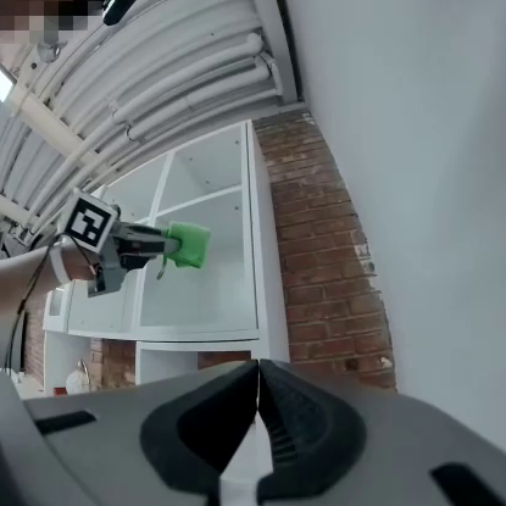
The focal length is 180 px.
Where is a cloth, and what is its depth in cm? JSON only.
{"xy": [184, 246], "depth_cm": 34.4}
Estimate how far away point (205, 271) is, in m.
0.64
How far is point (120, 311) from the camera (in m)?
0.69
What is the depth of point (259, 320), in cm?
29.8
